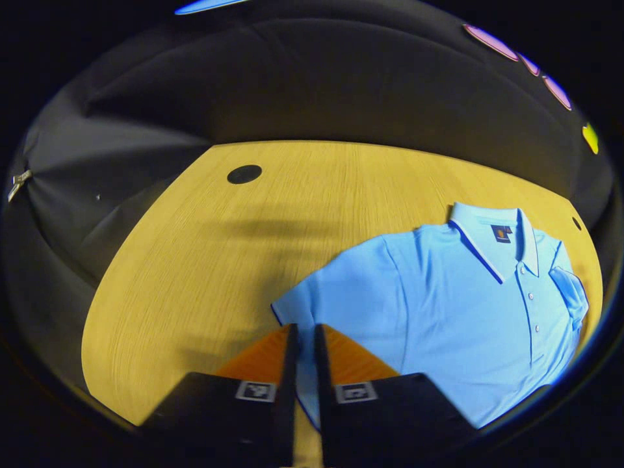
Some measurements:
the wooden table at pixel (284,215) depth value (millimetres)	228
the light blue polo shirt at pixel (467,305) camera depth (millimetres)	136
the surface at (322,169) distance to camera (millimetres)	286
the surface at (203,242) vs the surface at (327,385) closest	surface at (327,385)
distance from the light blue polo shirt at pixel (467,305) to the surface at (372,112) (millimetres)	317
